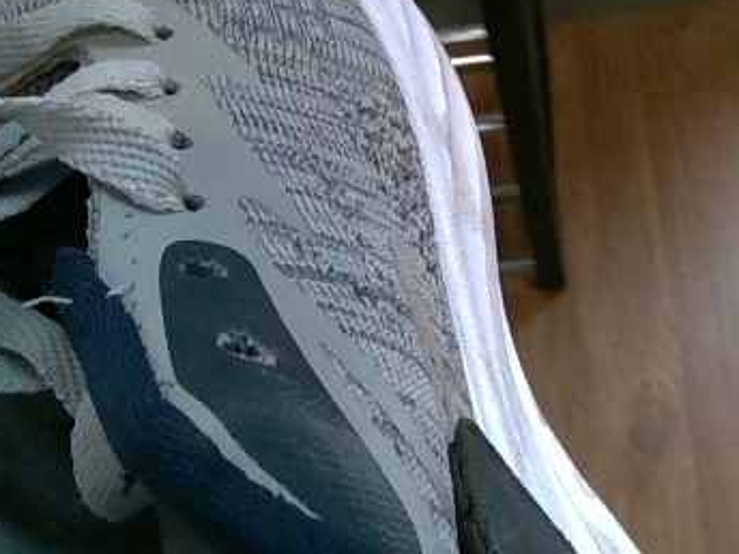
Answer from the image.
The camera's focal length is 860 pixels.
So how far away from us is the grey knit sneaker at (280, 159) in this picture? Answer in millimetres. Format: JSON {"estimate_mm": 107}
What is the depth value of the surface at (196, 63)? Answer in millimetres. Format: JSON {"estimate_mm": 117}
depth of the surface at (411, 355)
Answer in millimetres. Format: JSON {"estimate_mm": 93}
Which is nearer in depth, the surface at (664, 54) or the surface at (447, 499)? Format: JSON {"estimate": "surface at (447, 499)"}
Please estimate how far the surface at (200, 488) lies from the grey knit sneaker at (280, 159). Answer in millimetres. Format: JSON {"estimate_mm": 52}
